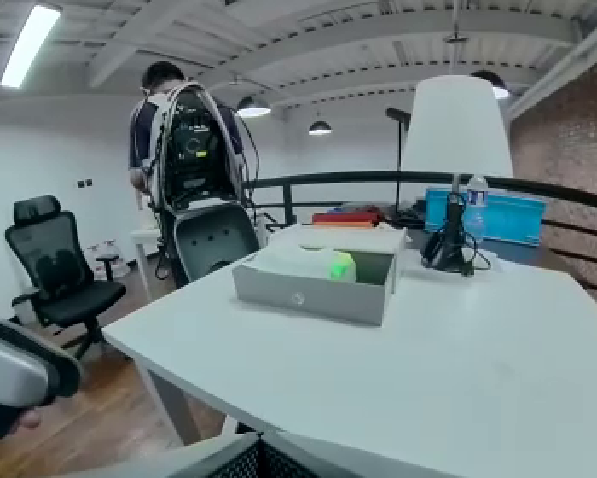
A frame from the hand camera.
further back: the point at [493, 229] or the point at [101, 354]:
the point at [101, 354]
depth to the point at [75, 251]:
1472mm
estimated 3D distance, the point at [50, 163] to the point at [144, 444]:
3617mm
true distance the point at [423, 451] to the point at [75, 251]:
2145mm
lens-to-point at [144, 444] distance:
762mm
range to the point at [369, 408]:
193mm
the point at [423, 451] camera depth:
148mm
